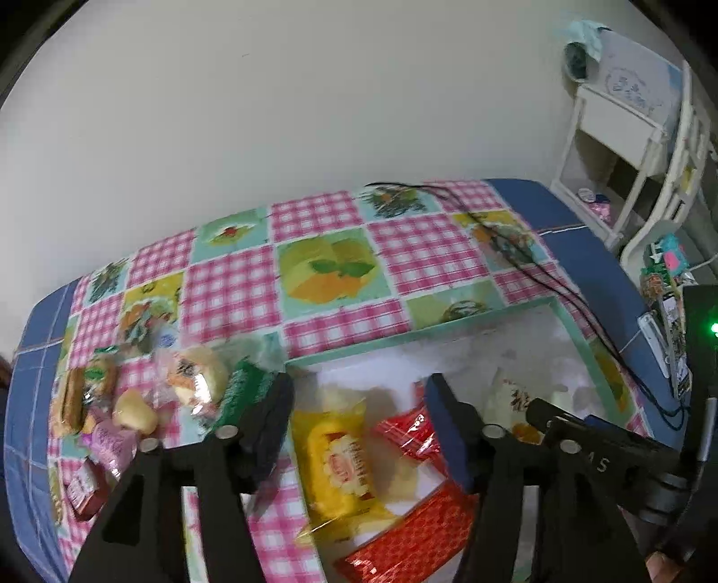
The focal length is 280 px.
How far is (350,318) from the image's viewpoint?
27.4 cm

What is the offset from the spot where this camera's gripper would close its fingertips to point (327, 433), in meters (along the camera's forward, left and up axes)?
(0.035, 0.019, -0.047)

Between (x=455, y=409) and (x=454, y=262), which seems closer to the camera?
(x=455, y=409)

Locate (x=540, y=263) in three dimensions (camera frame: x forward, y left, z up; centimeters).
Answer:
(31.6, -25.2, 6.2)

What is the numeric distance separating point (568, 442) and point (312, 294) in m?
0.260

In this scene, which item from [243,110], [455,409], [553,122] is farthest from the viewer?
[553,122]

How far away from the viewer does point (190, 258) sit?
32.7 cm

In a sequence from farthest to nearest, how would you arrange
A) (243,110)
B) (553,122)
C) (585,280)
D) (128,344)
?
(553,122), (585,280), (243,110), (128,344)

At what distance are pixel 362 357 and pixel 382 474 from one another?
101 millimetres

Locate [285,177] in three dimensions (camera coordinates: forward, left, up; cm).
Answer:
(36.7, 10.7, 19.3)

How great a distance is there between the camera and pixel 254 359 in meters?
0.249

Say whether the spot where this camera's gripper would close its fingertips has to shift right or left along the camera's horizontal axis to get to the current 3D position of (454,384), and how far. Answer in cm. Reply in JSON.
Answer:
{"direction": "right", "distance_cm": 8.6}

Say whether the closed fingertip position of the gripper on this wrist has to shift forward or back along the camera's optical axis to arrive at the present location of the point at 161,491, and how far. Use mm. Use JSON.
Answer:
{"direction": "back", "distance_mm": 86}

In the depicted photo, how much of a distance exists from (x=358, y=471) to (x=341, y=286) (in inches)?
7.55

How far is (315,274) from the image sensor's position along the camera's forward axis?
0.991 ft

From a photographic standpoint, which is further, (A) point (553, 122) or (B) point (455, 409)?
(A) point (553, 122)

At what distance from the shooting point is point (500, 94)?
32.5 centimetres

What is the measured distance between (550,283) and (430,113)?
1.017 ft

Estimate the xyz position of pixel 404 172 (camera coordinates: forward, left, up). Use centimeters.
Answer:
(41.2, -7.7, 22.3)

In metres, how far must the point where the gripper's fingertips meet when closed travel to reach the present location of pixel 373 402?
0.102

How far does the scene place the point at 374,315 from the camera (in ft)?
0.902

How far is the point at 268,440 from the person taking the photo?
7.3cm

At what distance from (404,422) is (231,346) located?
18.4 centimetres

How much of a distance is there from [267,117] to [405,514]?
46.3 cm

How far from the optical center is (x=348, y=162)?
1.234 feet

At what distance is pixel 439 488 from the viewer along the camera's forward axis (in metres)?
0.172
